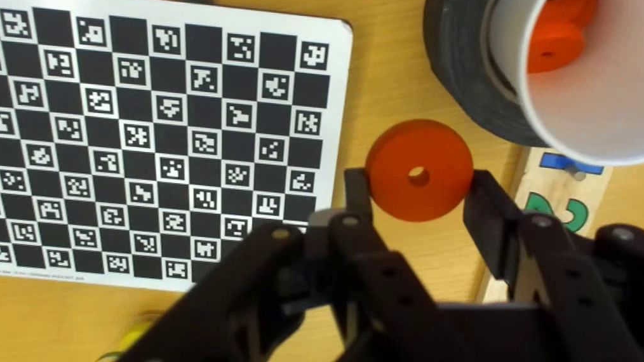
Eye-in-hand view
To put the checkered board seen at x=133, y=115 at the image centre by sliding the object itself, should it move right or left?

right

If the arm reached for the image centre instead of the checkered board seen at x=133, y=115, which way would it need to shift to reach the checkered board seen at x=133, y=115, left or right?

left

